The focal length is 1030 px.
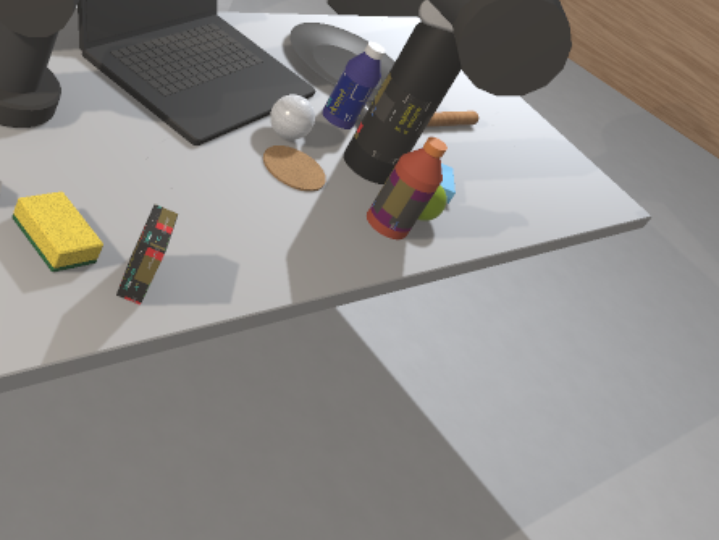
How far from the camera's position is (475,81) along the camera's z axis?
972mm

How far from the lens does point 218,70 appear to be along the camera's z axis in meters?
1.574

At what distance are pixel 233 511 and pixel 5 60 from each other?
965mm

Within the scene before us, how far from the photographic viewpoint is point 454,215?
160.3cm

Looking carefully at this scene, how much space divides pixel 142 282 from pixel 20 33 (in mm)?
340

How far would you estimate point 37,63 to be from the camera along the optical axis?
1236 mm

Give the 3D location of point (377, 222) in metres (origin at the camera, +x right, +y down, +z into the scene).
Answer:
(0.025, -0.067, 1.461)

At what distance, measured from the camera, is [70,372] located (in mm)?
1042

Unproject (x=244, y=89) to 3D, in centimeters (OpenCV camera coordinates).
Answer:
(-17.6, -27.7, 156.7)

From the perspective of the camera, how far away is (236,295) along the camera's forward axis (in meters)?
1.219

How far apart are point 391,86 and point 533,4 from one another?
0.572 metres

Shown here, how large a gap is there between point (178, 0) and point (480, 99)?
0.646 m

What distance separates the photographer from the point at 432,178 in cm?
141.5

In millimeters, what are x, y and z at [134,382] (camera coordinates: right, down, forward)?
(-434, 218, 1973)

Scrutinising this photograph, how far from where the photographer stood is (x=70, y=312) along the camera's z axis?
107.0 centimetres

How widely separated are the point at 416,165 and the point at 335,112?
270mm

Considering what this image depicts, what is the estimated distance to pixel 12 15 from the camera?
116.3 centimetres
